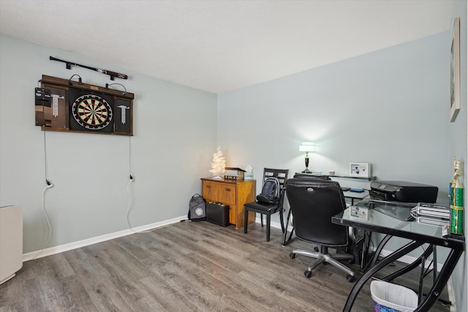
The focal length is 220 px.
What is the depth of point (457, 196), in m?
1.185
